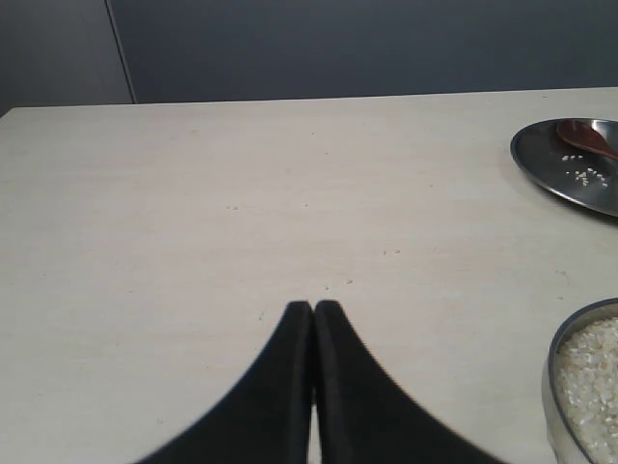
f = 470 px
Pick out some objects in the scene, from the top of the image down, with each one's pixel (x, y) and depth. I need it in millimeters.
- dark red spoon: [579, 134], 532 mm
- black plate: [588, 180], 476 mm
- metal bowl of rice: [579, 386], 234 mm

